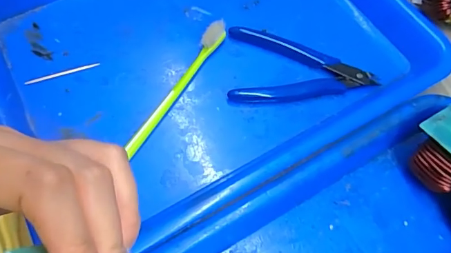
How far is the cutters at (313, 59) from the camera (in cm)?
32.0
